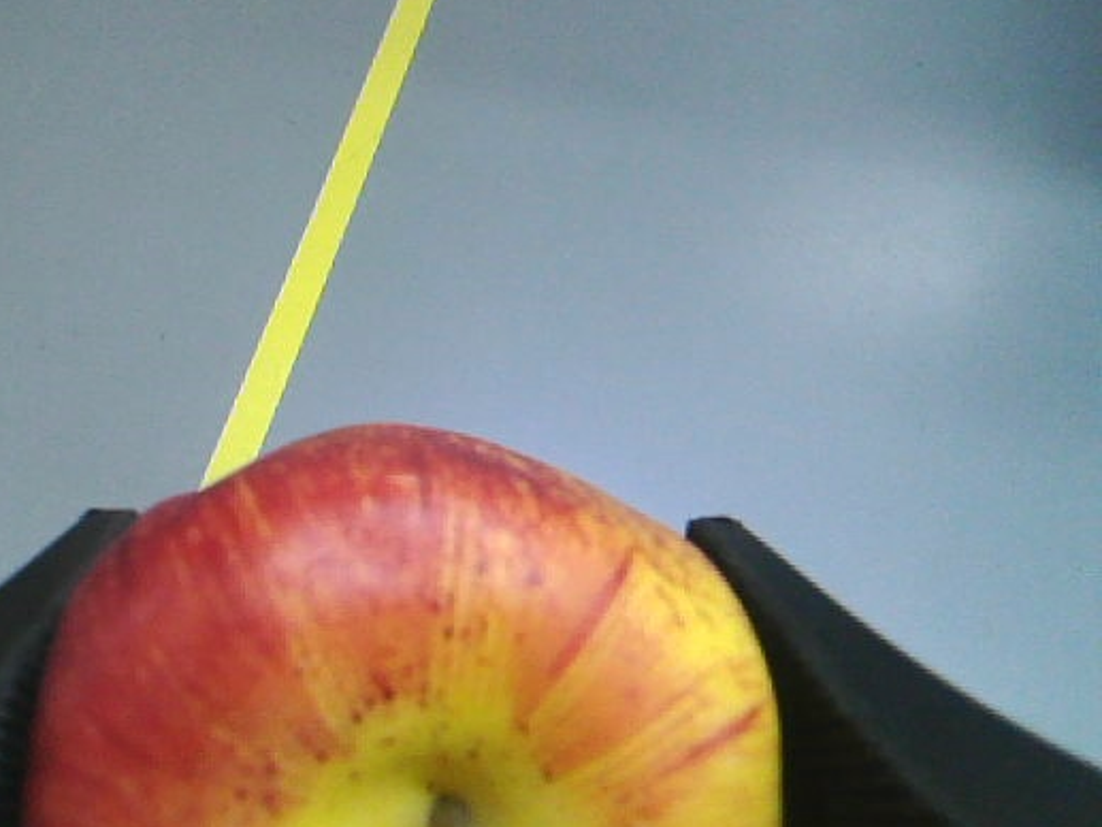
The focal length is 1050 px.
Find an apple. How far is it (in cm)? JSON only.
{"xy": [399, 649], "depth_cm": 8.9}
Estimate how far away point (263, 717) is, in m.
0.09
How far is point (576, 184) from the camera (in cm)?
135.8
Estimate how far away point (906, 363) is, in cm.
115.7
